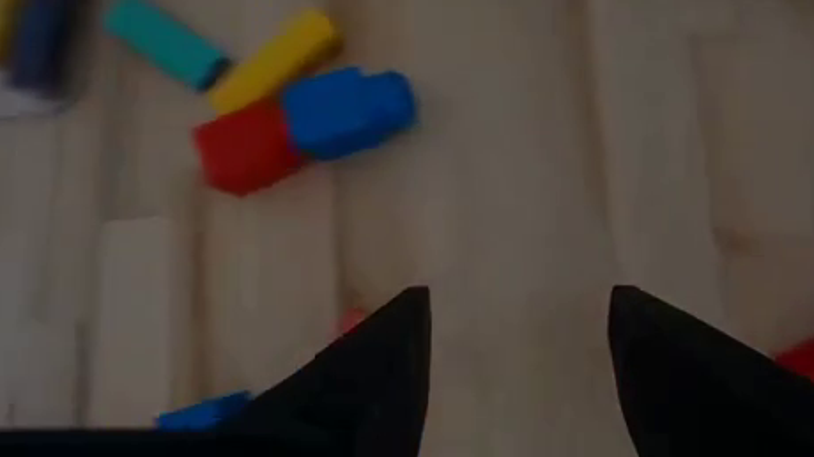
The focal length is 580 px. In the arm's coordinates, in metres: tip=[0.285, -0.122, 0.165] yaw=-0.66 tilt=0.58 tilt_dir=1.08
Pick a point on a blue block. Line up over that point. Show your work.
Blue block: pixel (347, 107)
Where the gripper would land: (537, 335)
Error right in the picture ≈ -0.085 m
Error up in the picture ≈ 0.105 m
Picture right, in the arm's axes = (cos(yaw), sin(yaw)) = (cos(-0.66), sin(-0.66)) = (0.790, -0.613)
Picture up, in the arm's axes = (-sin(yaw), cos(yaw)) = (0.613, 0.790)
Move = error right × picture right + error up × picture up = -0.085 × (0.790, -0.613) + 0.105 × (0.613, 0.790) = (-0.003, 0.135) m
New position = tip + move = (0.285, -0.122) + (-0.003, 0.135) = (0.282, 0.013) m
Length of the move = √((-0.003)² + 0.135²) = 0.135 m
Already lined up (within 0.02 m)? 0.135 ≥ 0.02, so no
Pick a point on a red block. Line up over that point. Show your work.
Red block: pixel (248, 153)
Where the gripper would land: (537, 335)
Error right in the picture ≈ -0.135 m
Error up in the picture ≈ 0.085 m
Picture right, in the arm's axes = (cos(yaw), sin(yaw)) = (cos(-0.66), sin(-0.66)) = (0.790, -0.613)
Picture up, in the arm's axes = (-sin(yaw), cos(yaw)) = (0.613, 0.790)
Move = error right × picture right + error up × picture up = -0.135 × (0.790, -0.613) + 0.085 × (0.613, 0.790) = (-0.055, 0.150) m
New position = tip + move = (0.285, -0.122) + (-0.055, 0.150) = (0.230, 0.028) m
Length of the move = √((-0.055)² + 0.150²) = 0.160 m
Already lined up (within 0.02 m)? 0.160 ≥ 0.02, so no
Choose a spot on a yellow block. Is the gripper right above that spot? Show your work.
Yellow block: pixel (307, 38)
Where the gripper would land: (537, 335)
Error right in the picture ≈ -0.114 m
Error up in the picture ≈ 0.151 m
Picture right, in the arm's axes = (cos(yaw), sin(yaw)) = (cos(-0.66), sin(-0.66)) = (0.790, -0.613)
Picture up, in the arm's axes = (-sin(yaw), cos(yaw)) = (0.613, 0.790)
Move = error right × picture right + error up × picture up = -0.114 × (0.790, -0.613) + 0.151 × (0.613, 0.790) = (0.003, 0.189) m
New position = tip + move = (0.285, -0.122) + (0.003, 0.189) = (0.288, 0.067) m
Length of the move = √(0.003² + 0.189²) = 0.189 m
Lined up (within 0.02 m)? 0.189 ≥ 0.02, so no
